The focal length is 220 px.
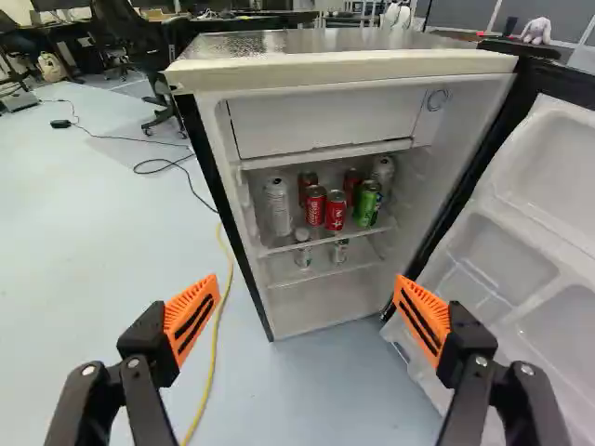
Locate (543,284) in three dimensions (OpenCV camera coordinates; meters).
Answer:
(0.338, 0.075, 0.309)

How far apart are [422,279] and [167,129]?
2505 millimetres

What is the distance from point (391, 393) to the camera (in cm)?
67.8

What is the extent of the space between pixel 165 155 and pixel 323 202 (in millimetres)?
1726

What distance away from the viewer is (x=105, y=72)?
3.856 m

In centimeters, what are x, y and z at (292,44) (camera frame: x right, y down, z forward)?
(-2.1, -27.2, 31.7)

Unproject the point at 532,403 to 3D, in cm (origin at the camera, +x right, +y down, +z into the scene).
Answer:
(9.0, 6.8, 8.4)

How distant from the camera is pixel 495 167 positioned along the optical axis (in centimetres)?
30.0

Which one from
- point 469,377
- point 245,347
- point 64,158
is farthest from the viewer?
point 64,158

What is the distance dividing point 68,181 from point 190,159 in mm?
819

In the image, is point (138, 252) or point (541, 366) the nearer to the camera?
point (541, 366)

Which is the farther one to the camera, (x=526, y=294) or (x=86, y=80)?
(x=86, y=80)

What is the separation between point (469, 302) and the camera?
16.13 inches

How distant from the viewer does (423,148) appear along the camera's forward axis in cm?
48.0

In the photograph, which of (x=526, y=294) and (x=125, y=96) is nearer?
(x=526, y=294)

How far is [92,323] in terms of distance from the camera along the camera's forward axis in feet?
2.692

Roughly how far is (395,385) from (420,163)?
668 millimetres

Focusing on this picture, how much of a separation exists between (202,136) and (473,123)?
418mm

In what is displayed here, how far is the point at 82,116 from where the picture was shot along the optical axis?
2.401 meters

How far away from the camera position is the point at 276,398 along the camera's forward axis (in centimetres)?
66.7

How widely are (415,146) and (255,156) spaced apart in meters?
0.324

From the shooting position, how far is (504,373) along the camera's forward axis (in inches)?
4.06

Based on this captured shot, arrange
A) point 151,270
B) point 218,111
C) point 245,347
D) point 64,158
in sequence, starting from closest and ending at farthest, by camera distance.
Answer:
point 218,111
point 245,347
point 151,270
point 64,158
